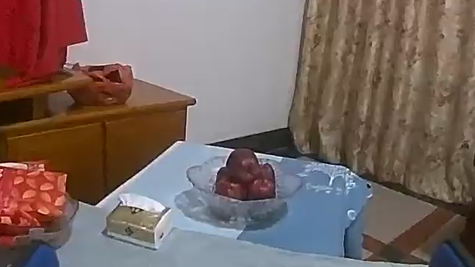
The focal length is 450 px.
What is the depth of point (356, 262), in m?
0.84
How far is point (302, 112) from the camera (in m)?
3.04
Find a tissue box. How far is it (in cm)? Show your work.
Position in the image: (137, 220)
Edges: (110, 211), (170, 229)
Size in pixels = sqrt((170 - 110)^2 + (229 - 211)^2) = 63 px
Real size: about 13.0 cm
Distance from the camera = focal length * real size / size in pixels = 450 * 13.0 / 63 = 92.9 cm
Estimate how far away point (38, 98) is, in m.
1.45
